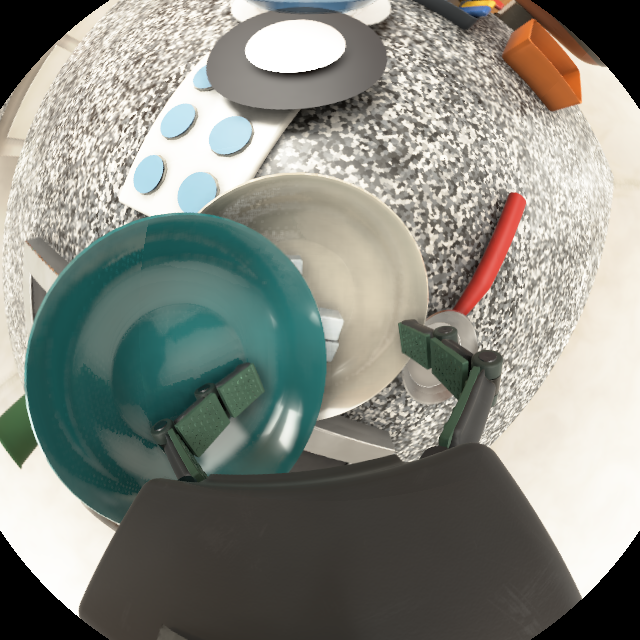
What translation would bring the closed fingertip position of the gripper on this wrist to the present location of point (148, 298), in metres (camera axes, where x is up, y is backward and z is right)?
(0.039, 0.067, -0.093)

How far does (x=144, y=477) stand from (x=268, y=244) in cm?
16.0

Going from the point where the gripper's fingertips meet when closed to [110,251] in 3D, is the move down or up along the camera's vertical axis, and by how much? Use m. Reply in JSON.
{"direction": "up", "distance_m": 0.054}

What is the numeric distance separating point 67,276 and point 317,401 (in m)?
0.168

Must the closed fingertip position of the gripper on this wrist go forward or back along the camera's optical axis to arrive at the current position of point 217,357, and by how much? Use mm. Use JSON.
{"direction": "back", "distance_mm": 25}

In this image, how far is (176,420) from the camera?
0.103 m

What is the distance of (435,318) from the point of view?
182 millimetres

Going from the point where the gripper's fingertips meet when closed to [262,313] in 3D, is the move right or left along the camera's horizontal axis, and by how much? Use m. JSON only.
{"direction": "left", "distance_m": 0.040}

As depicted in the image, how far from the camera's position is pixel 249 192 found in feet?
0.351

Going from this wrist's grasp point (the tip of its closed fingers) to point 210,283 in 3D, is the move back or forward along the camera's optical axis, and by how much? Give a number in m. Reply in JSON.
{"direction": "back", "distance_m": 0.040}

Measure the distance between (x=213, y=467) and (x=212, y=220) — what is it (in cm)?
16.0

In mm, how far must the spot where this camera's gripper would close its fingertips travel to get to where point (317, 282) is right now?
56

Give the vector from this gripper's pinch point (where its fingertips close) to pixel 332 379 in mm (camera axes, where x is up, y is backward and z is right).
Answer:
(-26, -32, 11)

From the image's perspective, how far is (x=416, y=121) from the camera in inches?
5.46

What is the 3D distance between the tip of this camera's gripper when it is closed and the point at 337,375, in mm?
42

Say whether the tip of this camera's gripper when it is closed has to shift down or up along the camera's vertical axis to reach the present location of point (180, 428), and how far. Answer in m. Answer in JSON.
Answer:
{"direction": "down", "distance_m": 0.030}

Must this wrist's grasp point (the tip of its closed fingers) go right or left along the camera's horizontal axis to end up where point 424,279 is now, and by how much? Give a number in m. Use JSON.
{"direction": "right", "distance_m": 0.069}

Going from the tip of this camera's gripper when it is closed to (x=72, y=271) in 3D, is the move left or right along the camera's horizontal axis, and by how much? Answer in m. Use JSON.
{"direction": "left", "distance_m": 0.086}

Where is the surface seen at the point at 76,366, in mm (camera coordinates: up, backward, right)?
(-23, -65, -118)

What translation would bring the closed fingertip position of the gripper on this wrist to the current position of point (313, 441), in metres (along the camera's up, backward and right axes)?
(-0.095, -0.042, -0.006)
